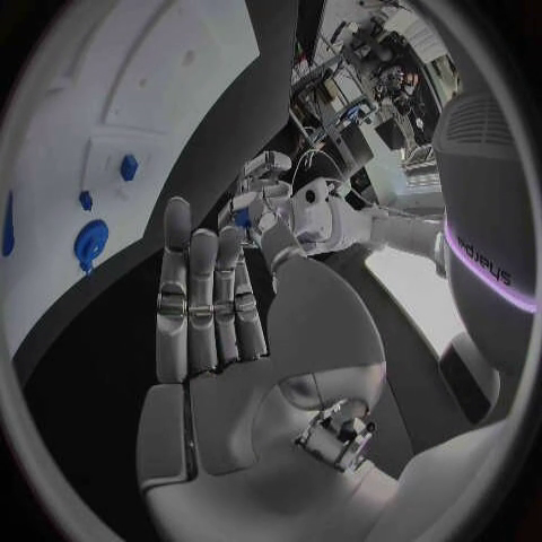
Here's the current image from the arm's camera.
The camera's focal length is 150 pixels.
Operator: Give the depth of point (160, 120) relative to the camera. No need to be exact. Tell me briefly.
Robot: 5 in from the camera.
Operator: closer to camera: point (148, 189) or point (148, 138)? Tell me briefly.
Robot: Point (148, 138), it seems.
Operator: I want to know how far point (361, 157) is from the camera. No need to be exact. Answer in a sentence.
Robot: It's 33 in away.
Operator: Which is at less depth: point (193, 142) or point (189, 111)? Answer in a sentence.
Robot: Point (189, 111) is nearer the lens.
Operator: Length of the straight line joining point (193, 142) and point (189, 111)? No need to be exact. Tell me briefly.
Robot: Straight line: 3 in.
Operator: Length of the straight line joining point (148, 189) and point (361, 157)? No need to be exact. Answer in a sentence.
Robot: The distance is about 47 in.
